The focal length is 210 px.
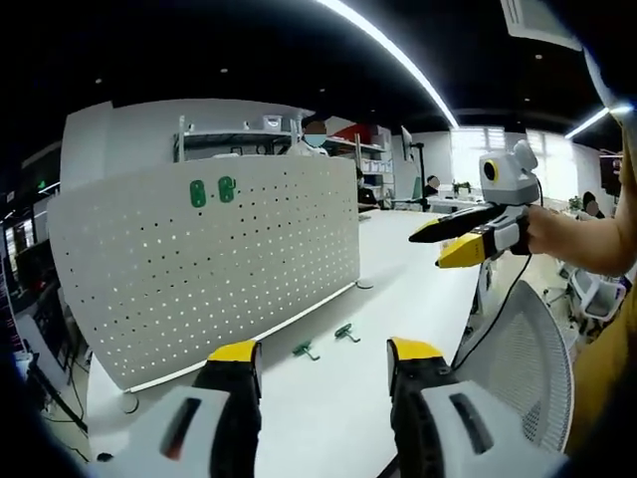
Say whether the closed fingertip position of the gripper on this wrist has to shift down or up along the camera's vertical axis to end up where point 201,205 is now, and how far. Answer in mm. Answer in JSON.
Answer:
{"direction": "up", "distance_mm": 111}

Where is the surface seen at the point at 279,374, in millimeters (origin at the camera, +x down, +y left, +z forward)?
(231, 77, 313)

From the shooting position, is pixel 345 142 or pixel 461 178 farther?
pixel 461 178

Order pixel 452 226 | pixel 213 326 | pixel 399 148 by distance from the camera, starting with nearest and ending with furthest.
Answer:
pixel 452 226, pixel 213 326, pixel 399 148

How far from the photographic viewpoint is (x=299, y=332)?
1.423ft

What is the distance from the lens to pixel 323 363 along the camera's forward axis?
336mm

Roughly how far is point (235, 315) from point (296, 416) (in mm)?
221

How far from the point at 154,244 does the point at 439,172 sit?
592.3 centimetres

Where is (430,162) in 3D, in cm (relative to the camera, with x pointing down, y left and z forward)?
(-218.1, -291.4, 486.3)

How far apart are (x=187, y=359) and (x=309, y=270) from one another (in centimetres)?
33.8

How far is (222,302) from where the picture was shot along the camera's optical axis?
0.34 m

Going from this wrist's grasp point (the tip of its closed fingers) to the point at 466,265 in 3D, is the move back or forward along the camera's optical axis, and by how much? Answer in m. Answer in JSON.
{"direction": "forward", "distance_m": 0.036}

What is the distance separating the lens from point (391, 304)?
50.4 cm

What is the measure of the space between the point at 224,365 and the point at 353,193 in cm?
55.1

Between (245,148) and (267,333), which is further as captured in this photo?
(245,148)

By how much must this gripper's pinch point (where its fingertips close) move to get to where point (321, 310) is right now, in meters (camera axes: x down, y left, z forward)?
(0.117, 0.000, 0.386)

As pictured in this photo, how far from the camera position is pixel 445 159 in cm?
458.9

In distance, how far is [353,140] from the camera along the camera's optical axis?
4.33 m

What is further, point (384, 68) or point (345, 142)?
point (345, 142)

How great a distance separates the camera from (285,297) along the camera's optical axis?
17.66 inches

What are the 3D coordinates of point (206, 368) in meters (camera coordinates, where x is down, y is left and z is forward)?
(0.052, 0.048, 0.066)

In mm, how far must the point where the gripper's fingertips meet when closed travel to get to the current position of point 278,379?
267

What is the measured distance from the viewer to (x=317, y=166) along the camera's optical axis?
18.12 inches

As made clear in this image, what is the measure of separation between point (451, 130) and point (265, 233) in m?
6.10

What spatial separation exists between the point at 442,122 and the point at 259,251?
6023 mm

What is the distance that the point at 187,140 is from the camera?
179.7 centimetres

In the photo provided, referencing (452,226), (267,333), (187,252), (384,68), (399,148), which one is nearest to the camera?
(452,226)
